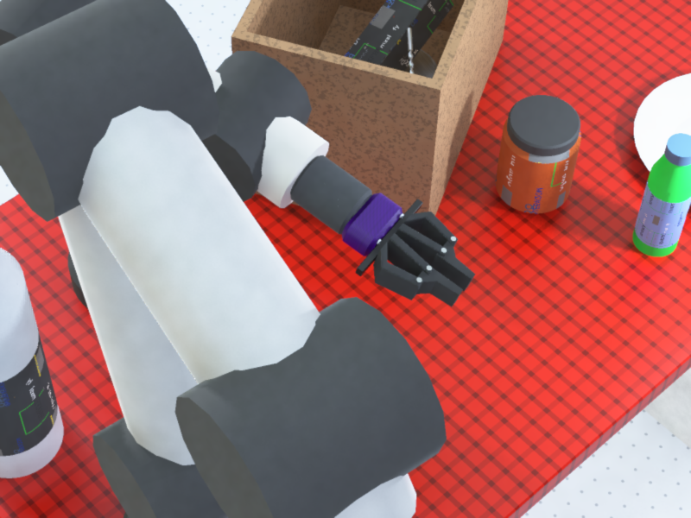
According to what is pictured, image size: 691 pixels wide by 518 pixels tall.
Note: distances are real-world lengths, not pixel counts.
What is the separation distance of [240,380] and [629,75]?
0.93 meters

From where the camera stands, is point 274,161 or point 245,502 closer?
point 245,502

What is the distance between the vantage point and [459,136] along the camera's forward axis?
5.093 feet

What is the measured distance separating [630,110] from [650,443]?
0.94 metres

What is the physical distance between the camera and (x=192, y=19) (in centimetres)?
298.0

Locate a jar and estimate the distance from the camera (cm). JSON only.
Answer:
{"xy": [538, 154], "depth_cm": 146.0}

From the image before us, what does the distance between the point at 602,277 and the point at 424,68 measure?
0.992 ft

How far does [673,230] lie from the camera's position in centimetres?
147.3

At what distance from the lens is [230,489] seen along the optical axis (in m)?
0.87

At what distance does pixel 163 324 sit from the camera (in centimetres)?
88.6

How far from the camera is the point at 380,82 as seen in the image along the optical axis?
135.5cm

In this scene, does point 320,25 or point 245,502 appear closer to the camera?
point 245,502

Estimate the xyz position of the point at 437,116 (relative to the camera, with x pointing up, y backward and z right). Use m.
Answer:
(0.130, -1.365, 0.084)

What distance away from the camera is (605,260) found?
59.12 inches

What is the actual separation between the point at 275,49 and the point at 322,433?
0.61m

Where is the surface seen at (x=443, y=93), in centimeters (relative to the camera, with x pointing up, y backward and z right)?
(15.0, -135.9, 8.9)

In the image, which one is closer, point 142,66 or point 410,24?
point 142,66

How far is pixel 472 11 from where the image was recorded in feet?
4.59
